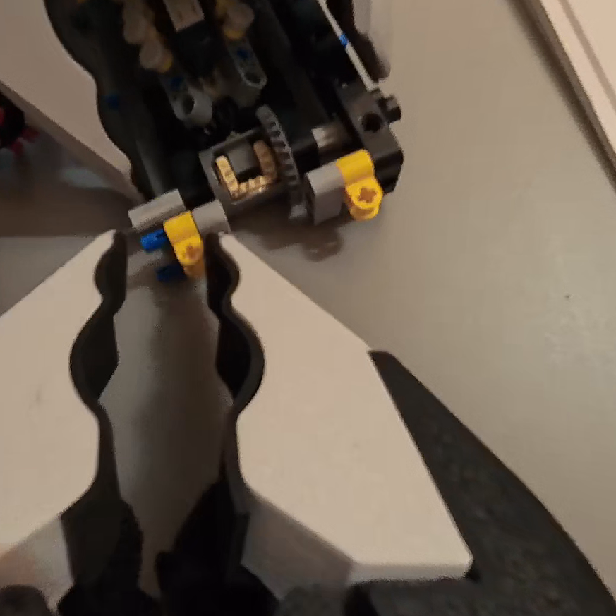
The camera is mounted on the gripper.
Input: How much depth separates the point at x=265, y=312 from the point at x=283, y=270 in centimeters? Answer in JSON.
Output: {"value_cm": 6.4}
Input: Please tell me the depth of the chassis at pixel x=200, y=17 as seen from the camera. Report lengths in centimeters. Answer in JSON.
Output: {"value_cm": 14.0}
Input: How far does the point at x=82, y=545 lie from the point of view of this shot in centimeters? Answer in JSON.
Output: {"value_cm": 6.7}
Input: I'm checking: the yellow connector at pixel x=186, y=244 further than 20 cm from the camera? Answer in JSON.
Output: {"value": false}
